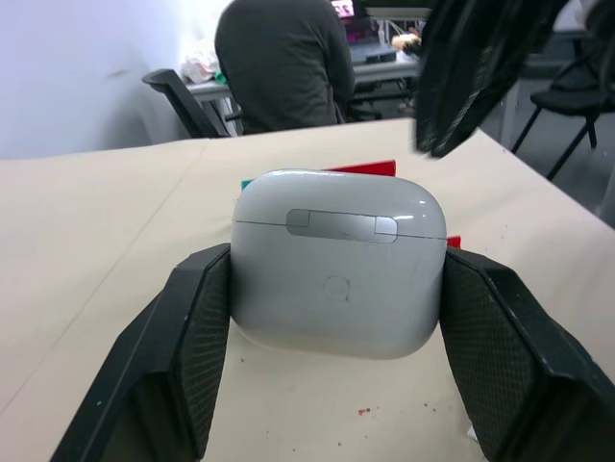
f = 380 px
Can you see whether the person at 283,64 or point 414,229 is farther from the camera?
the person at 283,64
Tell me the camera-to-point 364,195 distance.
about 87 millimeters
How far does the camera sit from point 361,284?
about 86 millimeters
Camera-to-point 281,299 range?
about 89 millimeters
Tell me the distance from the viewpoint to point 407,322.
about 86 millimeters
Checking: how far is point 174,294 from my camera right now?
about 72 millimeters
